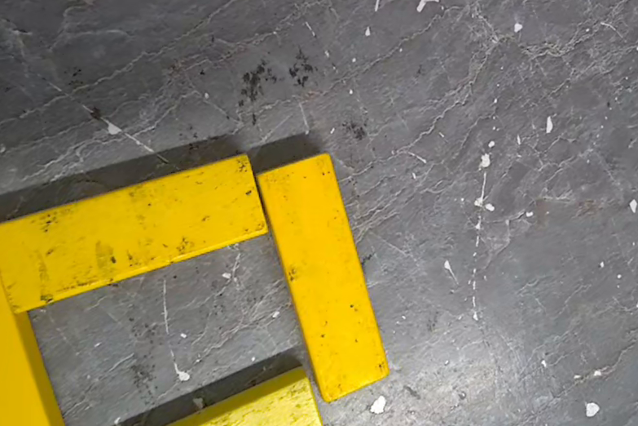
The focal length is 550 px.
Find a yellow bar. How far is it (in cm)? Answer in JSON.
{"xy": [66, 250], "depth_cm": 19.0}
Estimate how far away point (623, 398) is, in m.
0.276
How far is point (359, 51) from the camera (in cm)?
23.1
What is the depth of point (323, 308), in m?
0.215
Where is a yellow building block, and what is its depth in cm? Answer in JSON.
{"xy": [310, 229], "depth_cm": 21.3}
